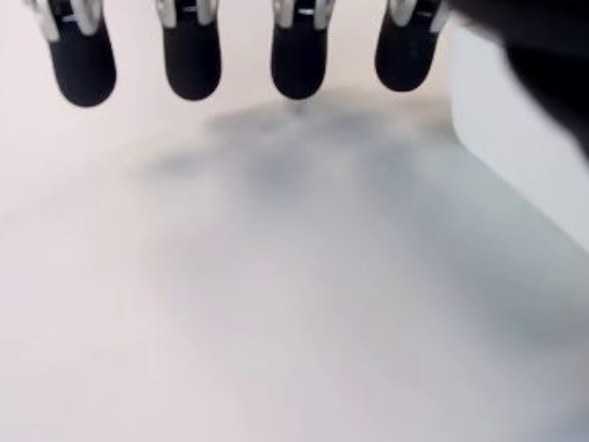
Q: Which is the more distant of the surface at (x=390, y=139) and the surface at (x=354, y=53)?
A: surface at (x=354, y=53)
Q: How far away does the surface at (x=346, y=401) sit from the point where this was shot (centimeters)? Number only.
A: 10.0
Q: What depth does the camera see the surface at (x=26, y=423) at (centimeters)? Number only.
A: 10.6
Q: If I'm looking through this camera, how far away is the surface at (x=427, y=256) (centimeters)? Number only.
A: 12.1
